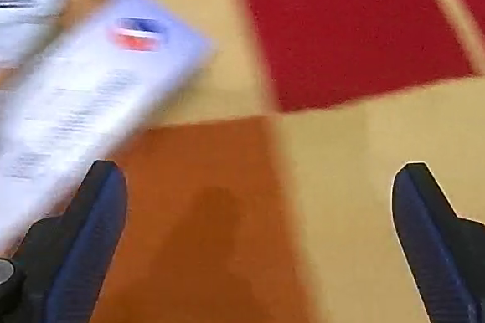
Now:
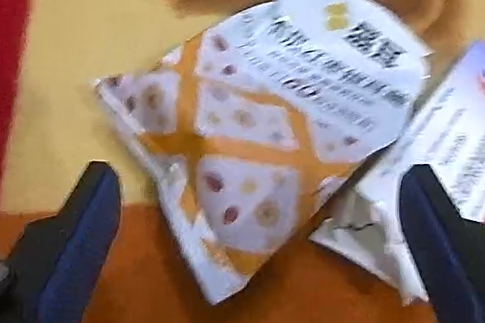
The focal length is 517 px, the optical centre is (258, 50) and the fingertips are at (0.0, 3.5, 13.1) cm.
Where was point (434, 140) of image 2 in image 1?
[30, 95]
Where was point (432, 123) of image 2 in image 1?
[37, 79]
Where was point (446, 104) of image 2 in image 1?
[58, 58]
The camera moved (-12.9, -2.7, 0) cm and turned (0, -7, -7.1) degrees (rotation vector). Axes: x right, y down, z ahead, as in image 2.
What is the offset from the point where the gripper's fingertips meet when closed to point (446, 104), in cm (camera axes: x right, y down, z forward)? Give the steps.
Same point in image 1: (58, 58)
Lens distortion: significant, but it mostly cancels in the depth
Without the rotation = (58, 58) rotated by (0, 7, 7.1) degrees = (128, 38)
Shift in x = 128 − 446 = -318 px
Pixels from centre = 128 − 258 = -130 px
Depth = (focal length × move right − pixels from centre × move ahead) / shift = (517 × (-12.9) − (-130) × 0) / (-318) = (-6669.3 − 0) / (-318) = -6669.3 / (-318) = 21.0 cm
Right of the camera ≈ 8.0 cm
Down from the camera ≈ 2.3 cm
Offset = (right, down, depth) − fingertips = (8.0, 2.3, 21.0) − (0.0, 3.5, 13.1) = (8.0, -1.2, 7.9) cm
If I closed now, would that point be between the fingertips? no
